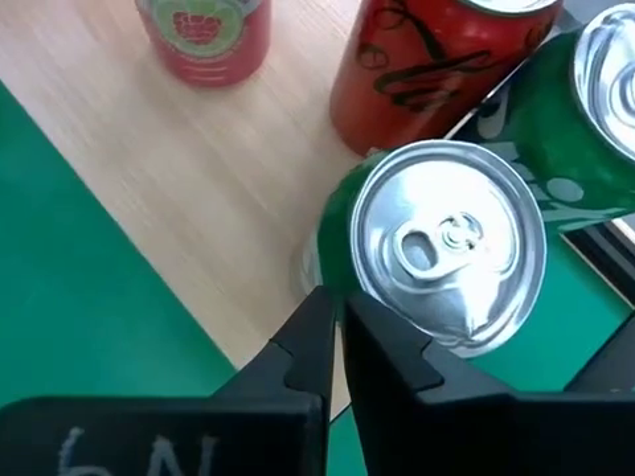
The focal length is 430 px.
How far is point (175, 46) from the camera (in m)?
0.200
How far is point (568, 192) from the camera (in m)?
0.140
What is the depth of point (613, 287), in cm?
28.9
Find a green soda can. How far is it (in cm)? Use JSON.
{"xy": [605, 120], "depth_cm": 12.1}
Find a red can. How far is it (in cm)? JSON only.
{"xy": [434, 52], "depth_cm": 14.2}
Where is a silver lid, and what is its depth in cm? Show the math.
Pixel: (446, 232)
Edges: (368, 179), (537, 297)
Size in pixels = sqrt((537 - 368)^2 + (297 - 179)^2) = 206 px
True size ≈ 5.6 cm
Distance from the camera = focal length * true size / size in pixels = 430 * 5.6 / 206 = 11.7 cm
